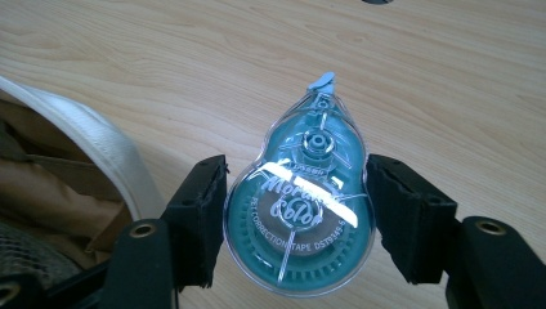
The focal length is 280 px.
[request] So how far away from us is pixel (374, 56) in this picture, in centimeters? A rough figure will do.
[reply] 29 cm
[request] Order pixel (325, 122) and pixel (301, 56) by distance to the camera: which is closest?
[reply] Pixel (325, 122)
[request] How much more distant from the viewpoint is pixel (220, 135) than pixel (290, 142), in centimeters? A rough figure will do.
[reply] 15 cm
